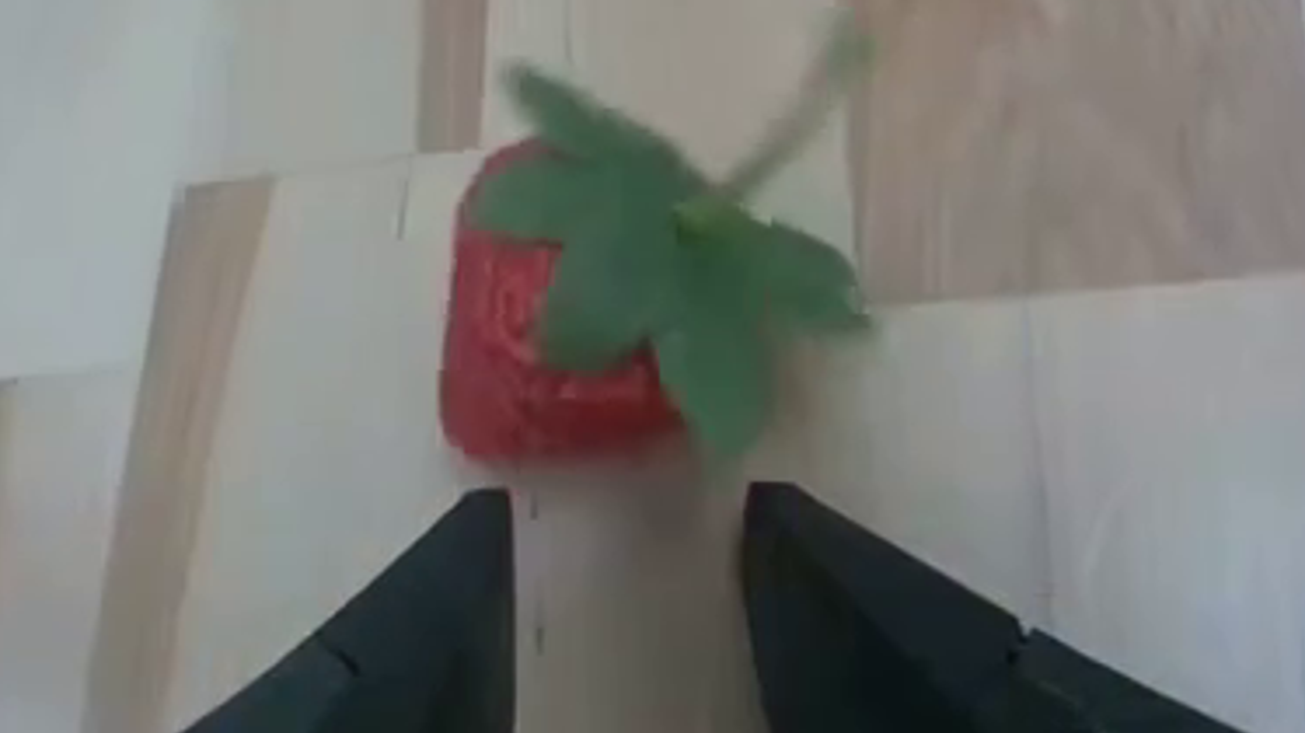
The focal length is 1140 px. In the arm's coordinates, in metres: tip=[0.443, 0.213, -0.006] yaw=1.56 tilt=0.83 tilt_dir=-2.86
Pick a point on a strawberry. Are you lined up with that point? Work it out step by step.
Strawberry: at (573, 329)
Where the gripper would land if lowered straight down: (650, 545)
Offset right in the image: about -0.003 m
Offset up in the image: about 0.016 m
Image right, in the arm's axes = (cos(yaw), sin(yaw)) = (cos(1.56), sin(1.56)) = (0.011, 1.000)
Image up, in the arm's axes = (-sin(yaw), cos(yaw)) = (-1.000, 0.011)
Move = offset right * image right + offset up * image up = -0.003 * (0.011, 1.000) + 0.016 * (-1.000, 0.011) = (-0.016, -0.003) m
Goal = tip + move = (0.443, 0.213) + (-0.016, -0.003) = (0.427, 0.210) m
Distance to move = sqrt((-0.016)^2 + (-0.003)^2) = 0.016 m
Lined up (within 0.02 m)? 0.016 < 0.02, so yes
